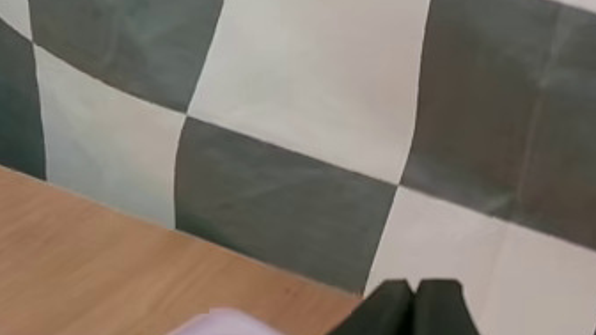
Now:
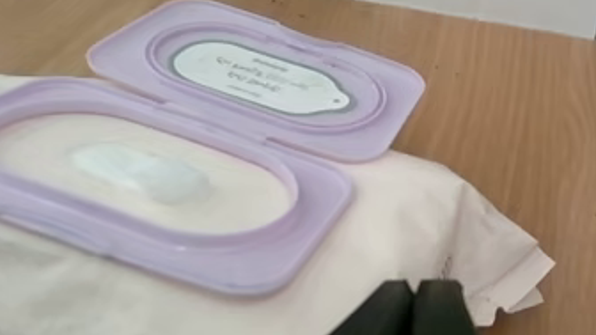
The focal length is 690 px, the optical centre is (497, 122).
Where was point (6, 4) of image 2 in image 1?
[43, 258]
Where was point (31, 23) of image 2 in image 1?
[60, 282]
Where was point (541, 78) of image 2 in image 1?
out of view
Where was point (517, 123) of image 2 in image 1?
out of view
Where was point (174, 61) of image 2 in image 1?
out of view
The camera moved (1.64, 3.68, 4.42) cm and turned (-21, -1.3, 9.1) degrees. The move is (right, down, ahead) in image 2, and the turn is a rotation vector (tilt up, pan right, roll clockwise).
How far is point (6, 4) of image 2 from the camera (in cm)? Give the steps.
In image 1: (43, 258)
Lens distortion: too large to triangulate
Depth by eye ≈ 38.9 cm
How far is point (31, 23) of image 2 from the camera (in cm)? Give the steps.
In image 1: (60, 282)
Lens distortion: too large to triangulate
Depth by eye ≈ 37.8 cm
